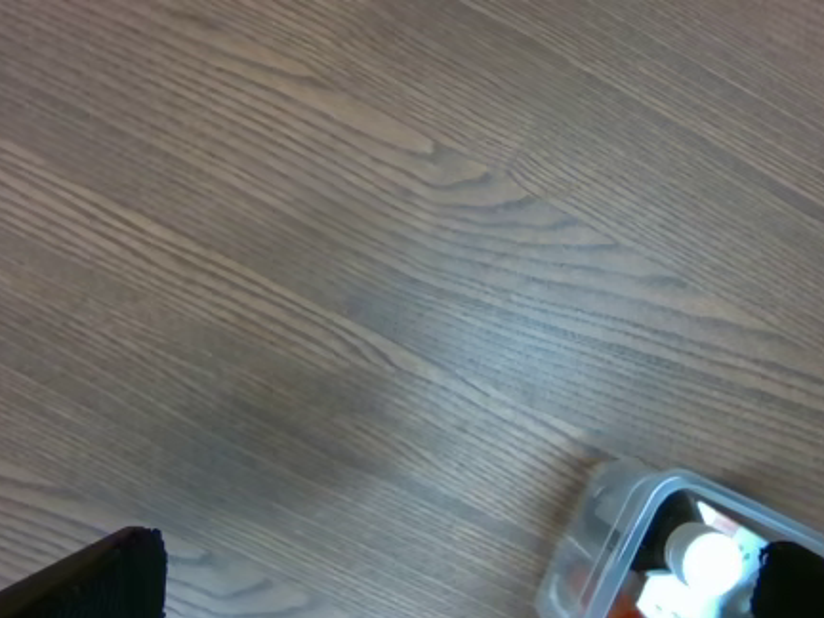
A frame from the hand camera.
**I'm curious how wide the white cap @ (704, 554) is. (Unit: centimeters)**
about 3.5 centimeters

**Estimate depth: the white cap @ (704, 554). (Unit: centimeters)**
about 28.5 centimeters

